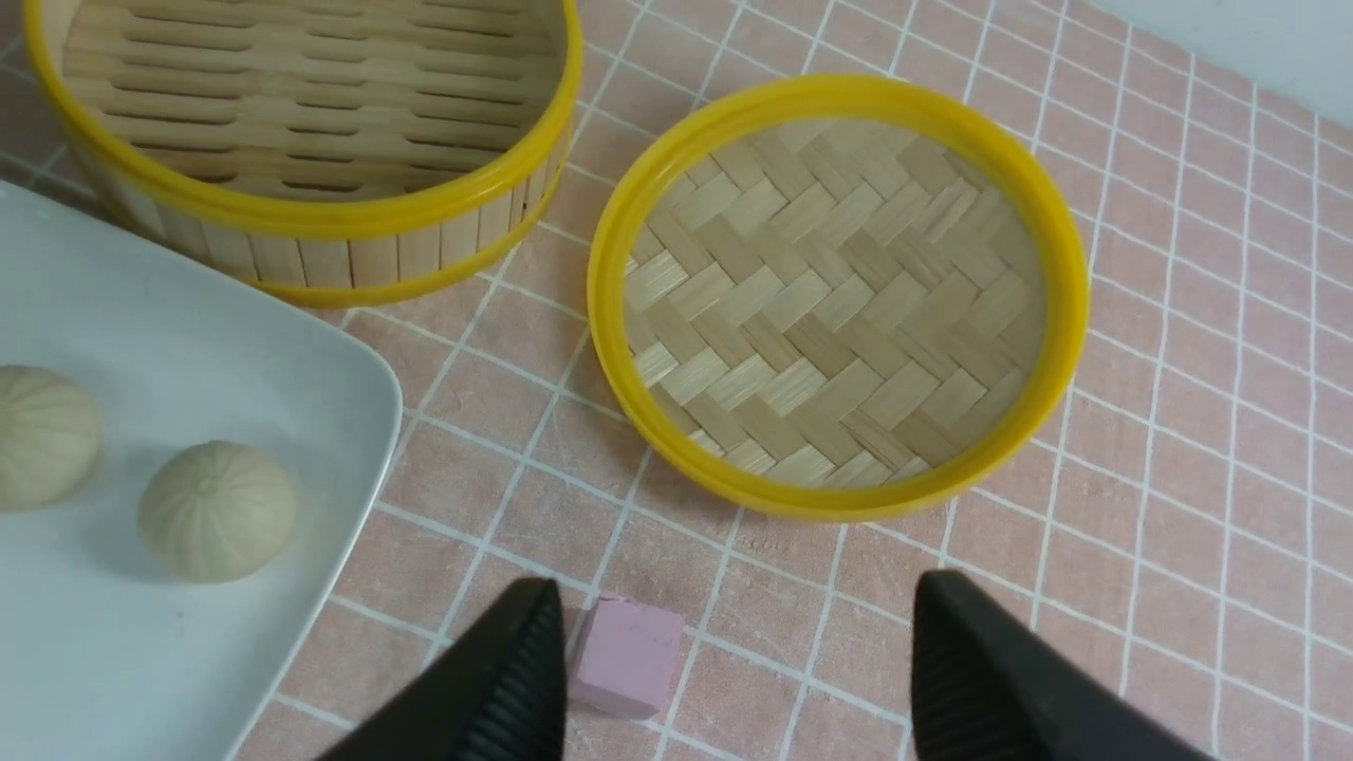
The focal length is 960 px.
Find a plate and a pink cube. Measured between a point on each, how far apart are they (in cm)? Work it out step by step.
Plate: pixel (143, 656), depth ≈ 34.7 cm
Pink cube: pixel (631, 635), depth ≈ 36.0 cm
Gap across the image ≈ 17.5 cm
Depth gap = 36.0 - 34.7 = 1.3 cm
Distance = √(gap across the image² + depth gap²) = √(17.5² + 1.3²) = 17.5 cm
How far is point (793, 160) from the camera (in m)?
0.475
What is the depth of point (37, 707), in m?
0.332
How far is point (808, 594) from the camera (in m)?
0.420
